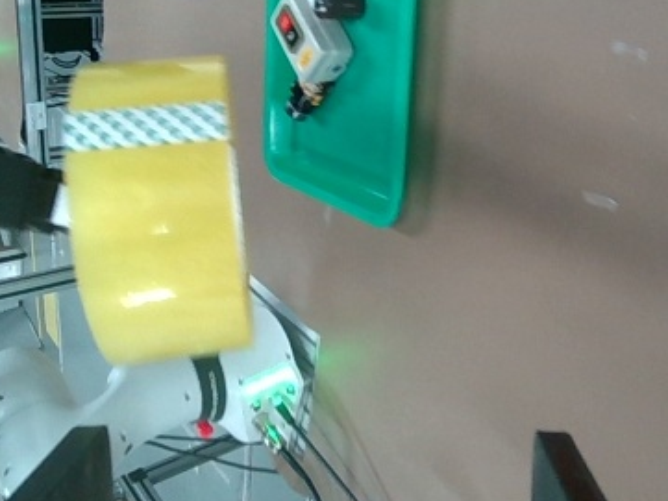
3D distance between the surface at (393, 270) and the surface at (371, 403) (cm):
20
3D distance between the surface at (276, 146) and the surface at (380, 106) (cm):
20
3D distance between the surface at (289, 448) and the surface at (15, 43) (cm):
150
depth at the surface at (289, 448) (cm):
112
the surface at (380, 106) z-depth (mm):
798
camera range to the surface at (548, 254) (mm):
656
